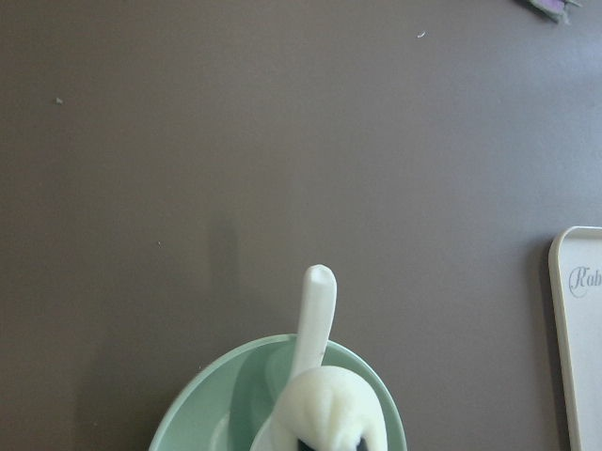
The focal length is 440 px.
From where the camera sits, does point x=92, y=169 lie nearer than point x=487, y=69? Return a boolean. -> true
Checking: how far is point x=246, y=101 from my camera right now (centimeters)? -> 28.7 centimeters.
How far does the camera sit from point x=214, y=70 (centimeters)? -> 28.1 centimeters.
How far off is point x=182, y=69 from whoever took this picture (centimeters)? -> Around 27.2 centimeters.
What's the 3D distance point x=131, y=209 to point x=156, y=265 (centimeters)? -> Around 3.4 centimeters.
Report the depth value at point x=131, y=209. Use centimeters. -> It's 24.7 centimeters away.
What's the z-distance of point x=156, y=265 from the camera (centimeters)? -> Around 24.8 centimeters.
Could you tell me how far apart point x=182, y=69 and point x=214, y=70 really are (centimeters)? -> Just about 2.0 centimeters.
